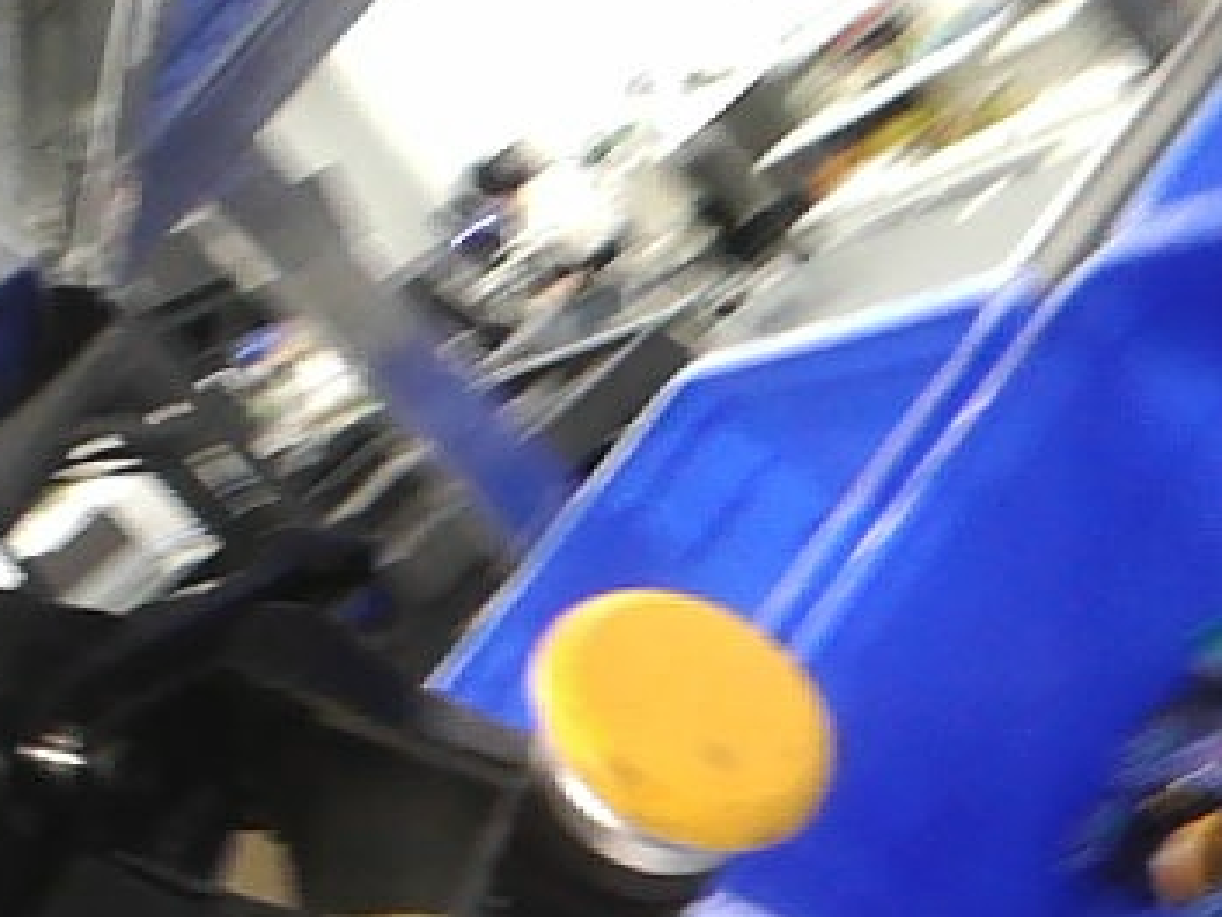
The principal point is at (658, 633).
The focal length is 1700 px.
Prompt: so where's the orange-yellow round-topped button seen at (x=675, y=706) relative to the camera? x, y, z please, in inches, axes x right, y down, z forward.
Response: [0.1, 0.3, 7.8]

